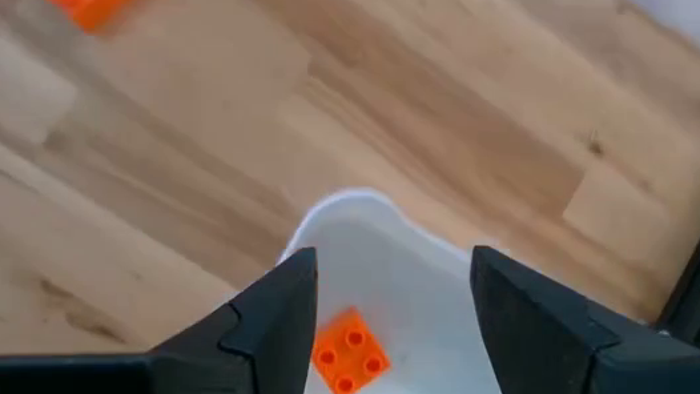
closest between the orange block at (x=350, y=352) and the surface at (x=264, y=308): The surface at (x=264, y=308).
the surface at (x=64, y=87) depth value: 0.219 m.
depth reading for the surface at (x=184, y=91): 0.227 m.
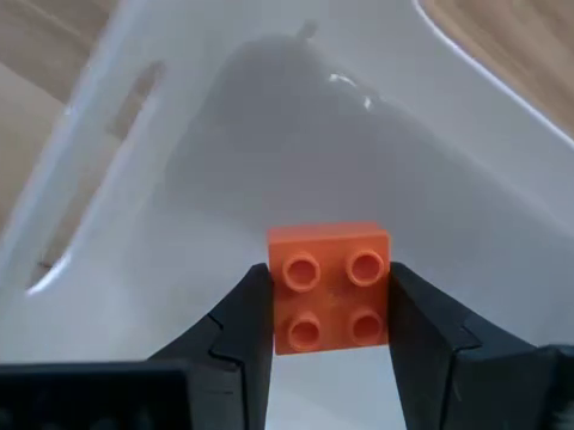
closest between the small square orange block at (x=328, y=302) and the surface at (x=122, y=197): The small square orange block at (x=328, y=302).
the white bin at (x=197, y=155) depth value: 0.144 m.
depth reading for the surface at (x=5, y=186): 0.140 m.
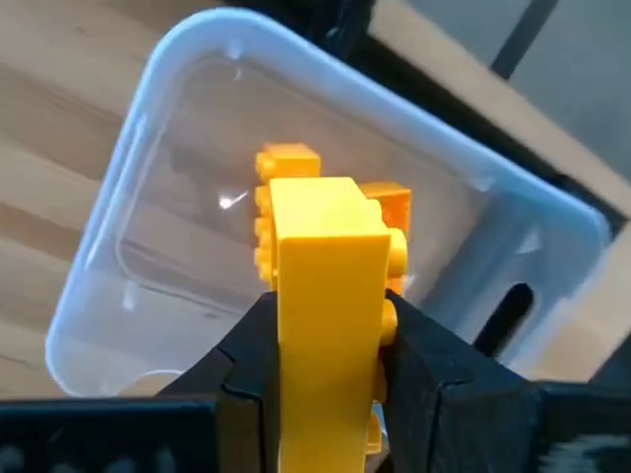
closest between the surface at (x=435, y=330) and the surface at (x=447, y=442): The surface at (x=447, y=442).
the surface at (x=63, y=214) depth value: 0.194 m.
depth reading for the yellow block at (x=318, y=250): 0.076 m.
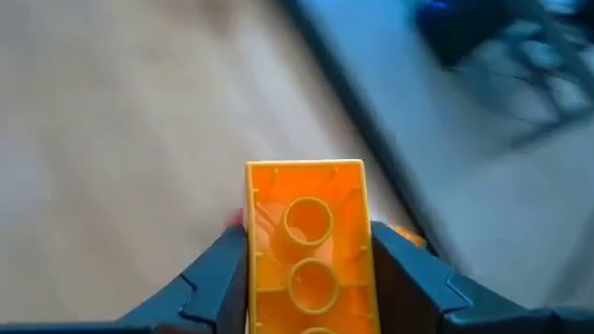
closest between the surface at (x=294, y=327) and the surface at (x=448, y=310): The surface at (x=448, y=310).
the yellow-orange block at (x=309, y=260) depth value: 0.094 m.
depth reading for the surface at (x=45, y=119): 0.222 m.
